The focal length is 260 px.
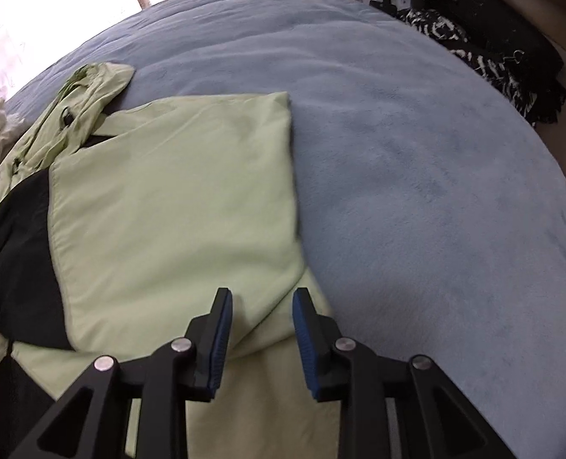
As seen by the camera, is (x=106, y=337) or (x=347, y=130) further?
(x=347, y=130)

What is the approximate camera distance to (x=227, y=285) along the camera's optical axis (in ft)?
0.425

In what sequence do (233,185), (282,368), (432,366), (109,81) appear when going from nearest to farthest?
(432,366) < (282,368) < (233,185) < (109,81)

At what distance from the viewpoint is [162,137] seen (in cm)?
21.1

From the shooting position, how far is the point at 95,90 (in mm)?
258

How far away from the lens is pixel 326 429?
3.74 inches

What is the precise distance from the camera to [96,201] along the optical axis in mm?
189

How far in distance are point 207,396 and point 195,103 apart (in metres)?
0.255

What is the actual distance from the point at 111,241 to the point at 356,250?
0.557ft

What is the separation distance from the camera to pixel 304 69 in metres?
0.246

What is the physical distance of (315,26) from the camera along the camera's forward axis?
312 mm

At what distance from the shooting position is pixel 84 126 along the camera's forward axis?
225mm

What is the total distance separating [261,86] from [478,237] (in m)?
0.238

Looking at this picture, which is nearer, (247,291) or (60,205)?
(247,291)

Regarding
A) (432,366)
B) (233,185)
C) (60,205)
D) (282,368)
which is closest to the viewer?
(432,366)

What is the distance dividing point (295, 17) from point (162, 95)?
280mm

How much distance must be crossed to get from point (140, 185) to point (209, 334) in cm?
15.5

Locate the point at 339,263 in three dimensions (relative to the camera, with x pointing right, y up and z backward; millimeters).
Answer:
(32, -19, -144)

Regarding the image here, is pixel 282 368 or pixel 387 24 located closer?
pixel 282 368

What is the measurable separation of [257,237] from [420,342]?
0.106 m

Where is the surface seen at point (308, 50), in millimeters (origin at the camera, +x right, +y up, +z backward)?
(37, 226, -270)

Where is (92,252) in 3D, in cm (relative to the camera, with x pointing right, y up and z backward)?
(-14.7, -1.9, -16.1)

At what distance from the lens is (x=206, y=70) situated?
0.271 metres
